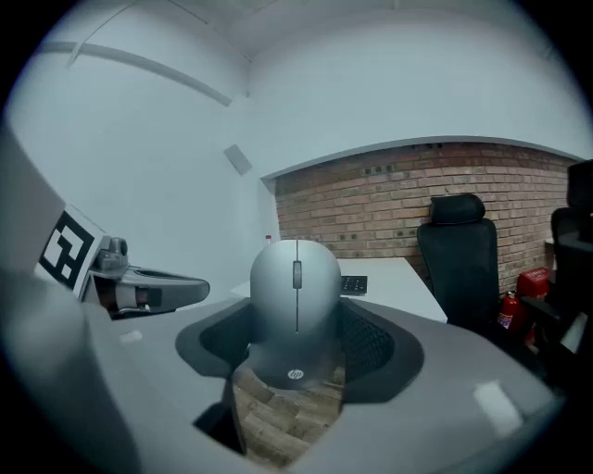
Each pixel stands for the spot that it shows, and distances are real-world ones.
(1) Can you estimate how far the point at (363, 231) is from the point at (390, 250)?
Solution: 0.207 m
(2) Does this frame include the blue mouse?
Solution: No
(3) What's the distance to the point at (225, 179) from the camera position?
Solution: 0.904 m
(4) Tell me if the grey HP mouse is beyond 0.04 m from the camera. If something is missing from the image, reply "not visible".
Solution: Yes
